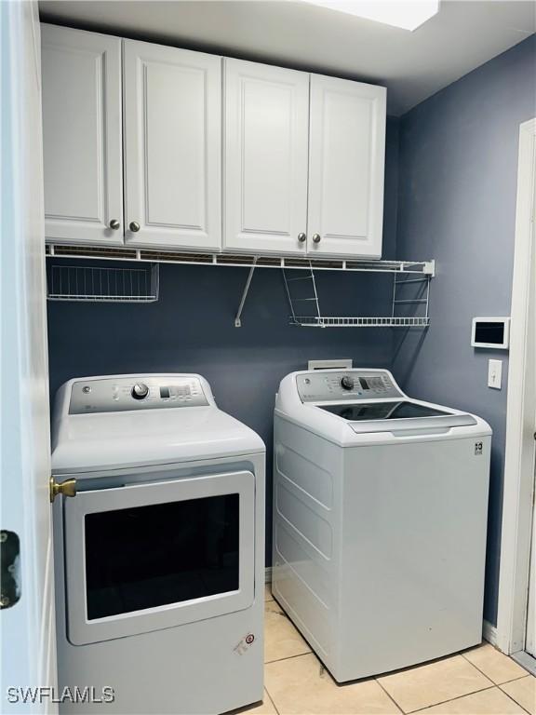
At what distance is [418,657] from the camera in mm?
1963

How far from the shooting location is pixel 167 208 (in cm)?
191

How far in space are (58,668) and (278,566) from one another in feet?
3.96

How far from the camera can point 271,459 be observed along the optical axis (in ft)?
8.46

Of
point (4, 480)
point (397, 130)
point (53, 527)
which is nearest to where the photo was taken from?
point (4, 480)

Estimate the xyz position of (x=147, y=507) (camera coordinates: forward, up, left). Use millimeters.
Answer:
(1525, -458, 367)

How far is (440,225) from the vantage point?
7.76 ft

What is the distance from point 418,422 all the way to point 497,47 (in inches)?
58.8

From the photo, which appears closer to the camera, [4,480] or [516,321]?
[4,480]

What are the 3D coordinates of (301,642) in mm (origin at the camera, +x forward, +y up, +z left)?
(2109, -1203, -139)

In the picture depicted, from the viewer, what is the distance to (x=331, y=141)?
6.95 feet

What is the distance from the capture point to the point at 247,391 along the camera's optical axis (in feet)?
8.10

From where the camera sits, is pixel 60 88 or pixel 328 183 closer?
pixel 60 88

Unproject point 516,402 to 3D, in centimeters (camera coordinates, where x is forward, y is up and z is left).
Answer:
(195, -18, -97)

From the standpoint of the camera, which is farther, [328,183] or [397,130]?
[397,130]

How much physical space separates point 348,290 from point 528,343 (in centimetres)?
98

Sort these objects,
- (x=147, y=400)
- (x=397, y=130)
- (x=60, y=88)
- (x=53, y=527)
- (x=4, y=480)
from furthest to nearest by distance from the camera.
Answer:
(x=397, y=130) → (x=147, y=400) → (x=60, y=88) → (x=53, y=527) → (x=4, y=480)

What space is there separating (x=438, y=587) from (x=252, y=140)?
1.92m

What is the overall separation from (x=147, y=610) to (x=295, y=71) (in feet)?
6.78

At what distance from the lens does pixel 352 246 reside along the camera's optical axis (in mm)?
2197

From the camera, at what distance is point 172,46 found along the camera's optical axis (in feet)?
6.48

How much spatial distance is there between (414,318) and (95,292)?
1.50m

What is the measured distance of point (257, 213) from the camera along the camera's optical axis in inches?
80.4
